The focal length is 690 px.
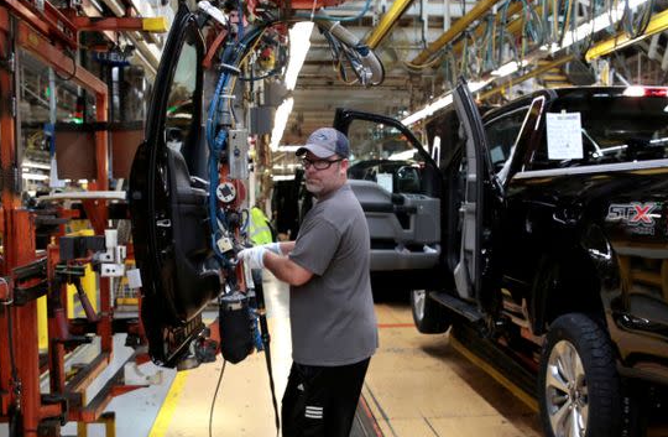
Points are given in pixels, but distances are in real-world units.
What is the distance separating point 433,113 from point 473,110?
7492 millimetres

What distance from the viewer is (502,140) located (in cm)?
509

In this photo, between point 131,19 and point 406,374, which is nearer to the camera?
point 131,19

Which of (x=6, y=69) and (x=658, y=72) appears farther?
(x=658, y=72)

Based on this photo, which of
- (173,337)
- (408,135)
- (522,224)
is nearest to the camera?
(173,337)

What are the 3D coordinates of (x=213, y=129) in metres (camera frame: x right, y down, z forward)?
(-0.51, -0.38, 2.99)

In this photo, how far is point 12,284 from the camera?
289 cm

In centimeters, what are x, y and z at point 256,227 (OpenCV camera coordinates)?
(-99, 12, 894)

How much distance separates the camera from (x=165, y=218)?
2.67 meters

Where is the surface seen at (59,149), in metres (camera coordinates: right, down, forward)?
(-1.78, -0.45, 4.64)

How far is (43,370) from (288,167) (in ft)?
101

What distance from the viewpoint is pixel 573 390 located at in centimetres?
326

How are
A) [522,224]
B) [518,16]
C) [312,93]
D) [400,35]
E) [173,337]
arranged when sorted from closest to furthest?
[173,337]
[522,224]
[518,16]
[400,35]
[312,93]

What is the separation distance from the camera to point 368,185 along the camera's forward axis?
5739 millimetres

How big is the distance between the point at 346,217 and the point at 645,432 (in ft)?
5.54

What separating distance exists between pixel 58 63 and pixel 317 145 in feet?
5.60

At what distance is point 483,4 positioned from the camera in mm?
7608

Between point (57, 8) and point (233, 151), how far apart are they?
186 cm

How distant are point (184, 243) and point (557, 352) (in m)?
1.92

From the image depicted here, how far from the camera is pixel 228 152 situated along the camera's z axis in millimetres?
2975

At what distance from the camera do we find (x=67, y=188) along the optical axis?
542 centimetres

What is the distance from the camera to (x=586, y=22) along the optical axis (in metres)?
6.80

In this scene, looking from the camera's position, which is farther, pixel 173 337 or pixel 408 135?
pixel 408 135
